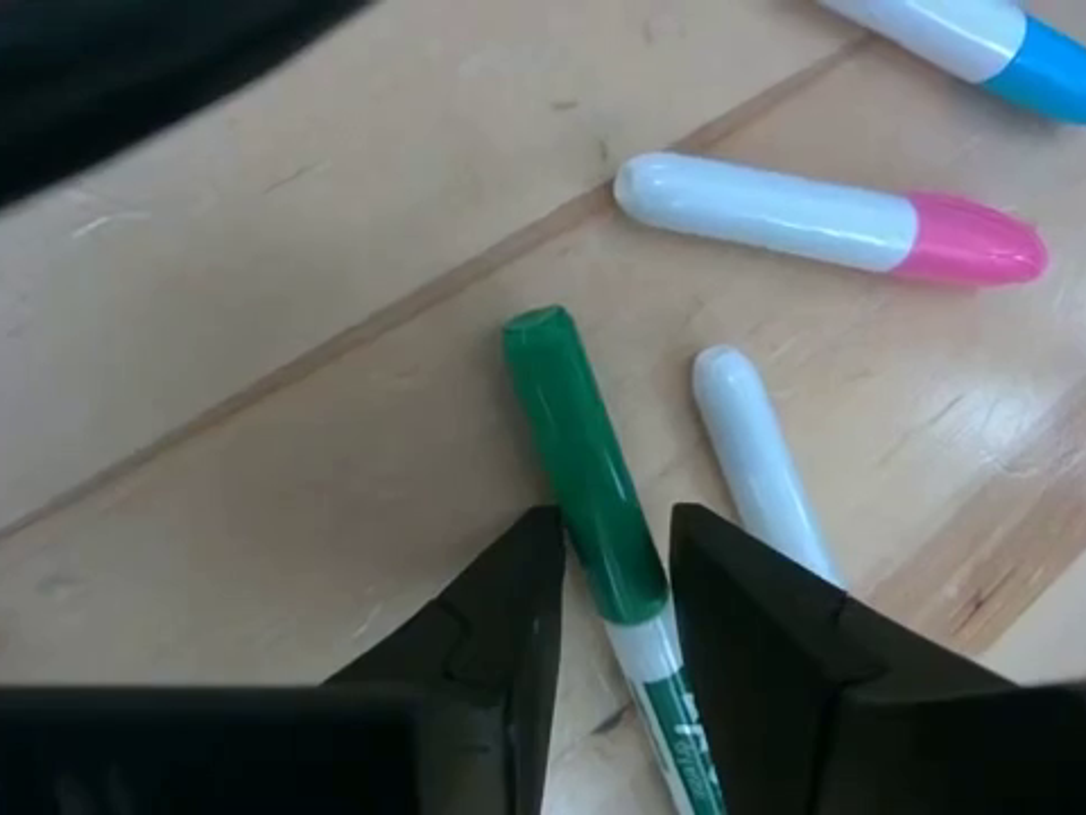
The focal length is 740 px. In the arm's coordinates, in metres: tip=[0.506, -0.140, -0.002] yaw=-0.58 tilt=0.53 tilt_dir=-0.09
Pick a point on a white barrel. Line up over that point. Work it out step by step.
White barrel: pixel (754, 462)
Spot straight below the gripper: (622, 542)
Gap right in the picture ≈ 0.020 m
Gap up in the picture ≈ 0.011 m
Picture right, in the arm's axes = (cos(yaw), sin(yaw)) = (cos(-0.58), sin(-0.58)) = (0.836, -0.548)
Picture up, in the arm's axes = (-sin(yaw), cos(yaw)) = (0.548, 0.836)
Move = gap right · picture right + gap up · picture up = 0.020 · (0.836, -0.548) + 0.011 · (0.548, 0.836) = (0.023, -0.002) m
Target = tip + move = (0.506, -0.140) + (0.023, -0.002) = (0.529, -0.142) m
Length of the move = √(0.023² + (-0.002)²) = 0.023 m
Lined up to begin with (within 0.02 m)? 0.023 ≥ 0.02, so no
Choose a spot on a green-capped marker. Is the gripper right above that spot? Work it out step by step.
Green-capped marker: pixel (584, 453)
Spot straight below the gripper: (622, 542)
Gap right in the picture ≈ -0.009 m
Gap up in the picture ≈ 0.016 m
Picture right, in the arm's axes = (cos(yaw), sin(yaw)) = (cos(-0.58), sin(-0.58)) = (0.836, -0.548)
Picture up, in the arm's axes = (-sin(yaw), cos(yaw)) = (0.548, 0.836)
Move = gap right · picture right + gap up · picture up = -0.009 · (0.836, -0.548) + 0.016 · (0.548, 0.836) = (0.001, 0.018) m
Target = tip + move = (0.506, -0.140) + (0.001, 0.018) = (0.507, -0.122) m
Length of the move = √(0.001² + 0.018²) = 0.018 m
Lined up (within 0.02 m)? 0.018 < 0.02, so yes
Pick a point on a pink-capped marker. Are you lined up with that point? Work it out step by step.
Pink-capped marker: pixel (835, 220)
Spot straight below the gripper: (622, 542)
Gap right in the picture ≈ 0.033 m
Gap up in the picture ≈ 0.048 m
Picture right, in the arm's axes = (cos(yaw), sin(yaw)) = (cos(-0.58), sin(-0.58)) = (0.836, -0.548)
Picture up, in the arm's axes = (-sin(yaw), cos(yaw)) = (0.548, 0.836)
Move = gap right · picture right + gap up · picture up = 0.033 · (0.836, -0.548) + 0.048 · (0.548, 0.836) = (0.054, 0.022) m
Target = tip + move = (0.506, -0.140) + (0.054, 0.022) = (0.560, -0.118) m
Length of the move = √(0.054² + 0.022²) = 0.058 m
Lined up (within 0.02 m)? 0.058 ≥ 0.02, so no
